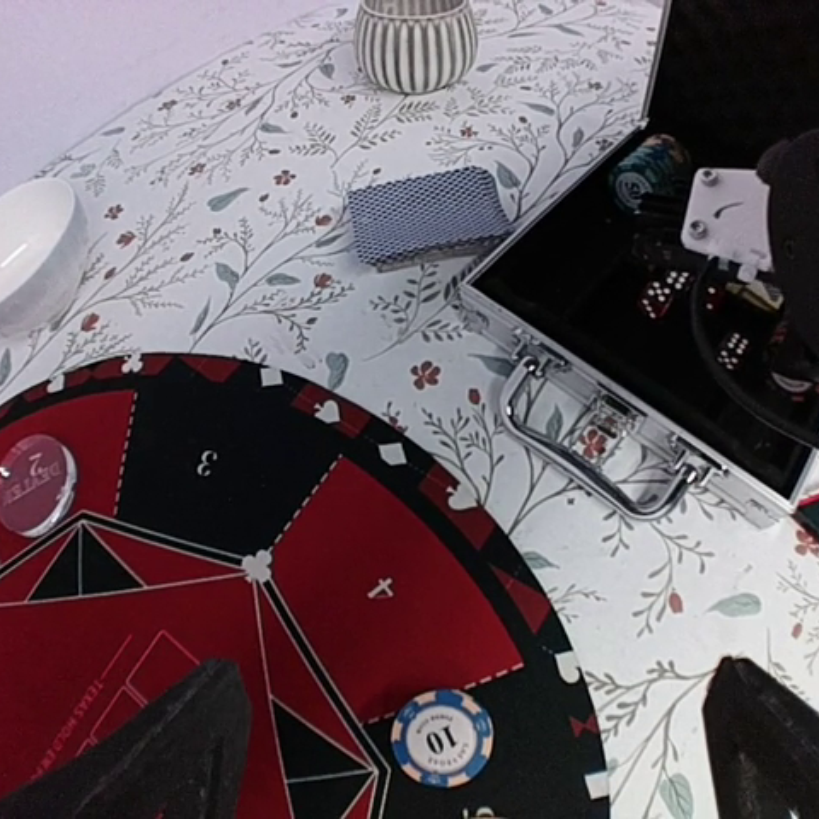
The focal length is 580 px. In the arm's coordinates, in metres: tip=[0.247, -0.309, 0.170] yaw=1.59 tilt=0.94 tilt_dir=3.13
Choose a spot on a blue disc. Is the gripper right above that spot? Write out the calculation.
Blue disc: at (442, 732)
Going straight down, the gripper lands at: (464, 694)
Error right in the image ≈ -0.008 m
Error up in the image ≈ -0.016 m
Image right, in the arm's axes = (cos(yaw), sin(yaw)) = (cos(1.59), sin(1.59)) = (-0.019, 1.000)
Image up, in the arm's axes = (-sin(yaw), cos(yaw)) = (-1.000, -0.019)
Move = error right × image right + error up × image up = -0.008 × (-0.019, 1.000) + (-0.016) × (-1.000, -0.019) = (0.016, -0.008) m
New position = tip + move = (0.247, -0.309) + (0.016, -0.008) = (0.263, -0.317) m
Distance to move = √(0.016² + (-0.008)²) = 0.018 m
Lined up (within 0.02 m)? 0.018 < 0.02, so yes
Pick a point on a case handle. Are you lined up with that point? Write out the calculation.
Case handle: at (656, 507)
Going straight down, the gripper lands at: (464, 694)
Error right in the image ≈ 0.093 m
Error up in the image ≈ 0.085 m
Image right, in the arm's axes = (cos(yaw), sin(yaw)) = (cos(1.59), sin(1.59)) = (-0.019, 1.000)
Image up, in the arm's axes = (-sin(yaw), cos(yaw)) = (-1.000, -0.019)
Move = error right × image right + error up × image up = 0.093 × (-0.019, 1.000) + 0.085 × (-1.000, -0.019) = (-0.087, 0.091) m
New position = tip + move = (0.247, -0.309) + (-0.087, 0.091) = (0.160, -0.218) m
Distance to move = √((-0.087)² + 0.091²) = 0.126 m
Lined up (within 0.02 m)? 0.126 ≥ 0.02, so no
